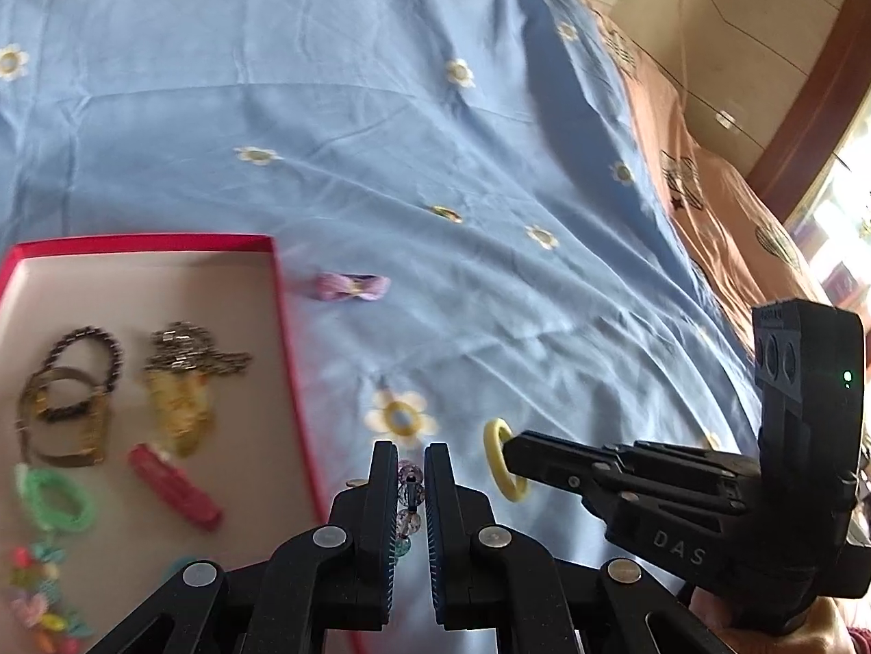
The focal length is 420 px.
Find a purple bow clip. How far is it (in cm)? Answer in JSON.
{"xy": [355, 286], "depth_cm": 29.2}
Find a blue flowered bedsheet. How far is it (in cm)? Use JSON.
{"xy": [360, 103], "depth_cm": 45.9}
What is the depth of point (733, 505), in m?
0.112
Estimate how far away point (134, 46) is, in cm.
29.8
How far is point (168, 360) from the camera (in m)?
0.224
